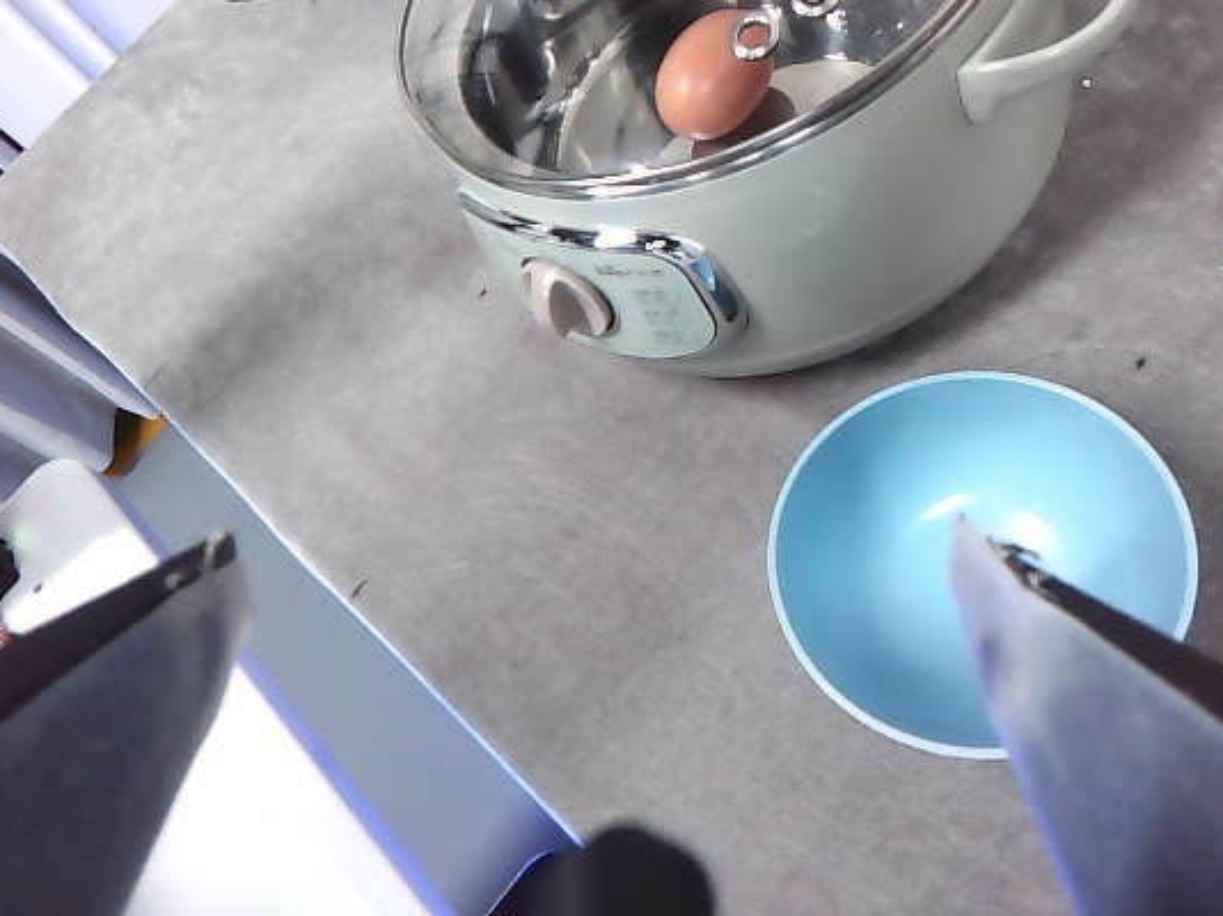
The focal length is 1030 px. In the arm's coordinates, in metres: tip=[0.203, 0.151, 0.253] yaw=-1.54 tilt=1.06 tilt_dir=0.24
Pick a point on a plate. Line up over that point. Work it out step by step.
Plate: at (866, 562)
Spot straight below the gripper: (875, 904)
Offset right in the image ~ 0.015 m
Offset up in the image ~ 0.100 m
Image right, in the arm's axes = (cos(yaw), sin(yaw)) = (cos(-1.54), sin(-1.54)) = (0.031, -1.000)
Image up, in the arm's axes = (-sin(yaw), cos(yaw)) = (1.000, 0.031)
Move = offset right * image right + offset up * image up = 0.015 * (0.031, -1.000) + 0.100 * (1.000, 0.031) = (0.100, -0.012) m
New position = tip + move = (0.203, 0.151) + (0.100, -0.012) = (0.303, 0.139) m
Length of the move = sqrt(0.100**2 + (-0.012)**2) = 0.101 m
Already lined up (within 0.02 m)? 0.101 >= 0.02, so no
